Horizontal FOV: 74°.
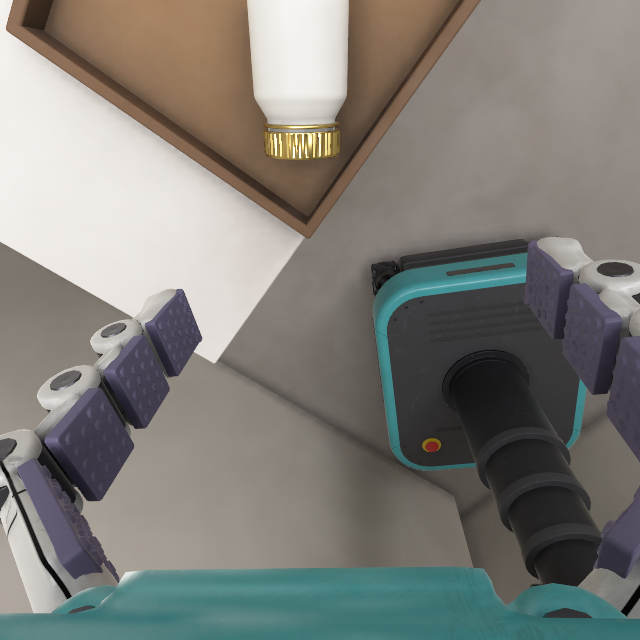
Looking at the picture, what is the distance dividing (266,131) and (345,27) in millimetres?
70

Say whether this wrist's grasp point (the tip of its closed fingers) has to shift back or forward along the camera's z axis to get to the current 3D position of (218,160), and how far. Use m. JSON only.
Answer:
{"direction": "forward", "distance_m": 0.140}

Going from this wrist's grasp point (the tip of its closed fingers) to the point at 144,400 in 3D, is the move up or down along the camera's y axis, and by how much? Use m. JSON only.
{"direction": "down", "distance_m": 0.033}

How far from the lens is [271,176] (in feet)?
1.012

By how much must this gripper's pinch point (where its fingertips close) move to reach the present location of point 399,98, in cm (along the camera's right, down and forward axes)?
(3.8, -12.6, 11.0)

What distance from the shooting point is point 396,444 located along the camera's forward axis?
1.103 metres

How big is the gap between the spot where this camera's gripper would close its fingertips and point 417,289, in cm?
77.6

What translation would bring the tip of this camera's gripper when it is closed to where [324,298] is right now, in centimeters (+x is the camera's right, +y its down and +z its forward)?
(0.2, -5.0, 103.0)

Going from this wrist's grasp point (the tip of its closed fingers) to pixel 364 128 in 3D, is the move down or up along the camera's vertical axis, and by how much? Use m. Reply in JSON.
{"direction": "up", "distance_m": 0.122}

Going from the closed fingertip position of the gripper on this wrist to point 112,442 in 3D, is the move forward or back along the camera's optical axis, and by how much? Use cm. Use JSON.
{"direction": "back", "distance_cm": 3.9}

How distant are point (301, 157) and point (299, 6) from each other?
72 millimetres

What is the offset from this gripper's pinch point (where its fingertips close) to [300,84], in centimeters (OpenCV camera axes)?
(-2.1, -11.8, 8.2)

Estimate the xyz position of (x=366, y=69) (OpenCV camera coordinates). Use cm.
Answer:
(3.0, -16.1, 27.4)

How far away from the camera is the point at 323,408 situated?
1.364 m

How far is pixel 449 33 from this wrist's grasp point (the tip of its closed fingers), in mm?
192

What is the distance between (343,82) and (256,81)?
50 millimetres

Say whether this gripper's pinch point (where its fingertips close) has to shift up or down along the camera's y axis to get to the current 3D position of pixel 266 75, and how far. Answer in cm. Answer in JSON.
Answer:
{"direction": "up", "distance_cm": 12.5}

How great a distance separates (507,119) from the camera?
94.7 centimetres

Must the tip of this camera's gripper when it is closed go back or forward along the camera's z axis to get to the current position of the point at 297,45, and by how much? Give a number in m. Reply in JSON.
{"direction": "forward", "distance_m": 0.073}

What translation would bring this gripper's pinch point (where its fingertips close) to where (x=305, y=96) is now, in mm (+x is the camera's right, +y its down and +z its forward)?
(-18, -114, 85)
